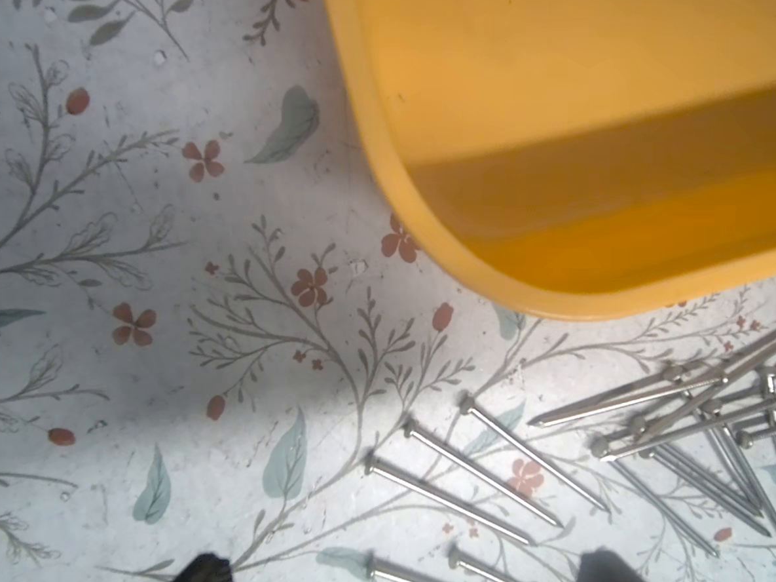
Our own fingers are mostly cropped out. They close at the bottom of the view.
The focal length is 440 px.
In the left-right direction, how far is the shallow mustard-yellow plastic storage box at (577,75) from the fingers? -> 2.4 in to the right.
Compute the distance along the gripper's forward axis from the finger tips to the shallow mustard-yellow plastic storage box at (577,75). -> 4.1 in.
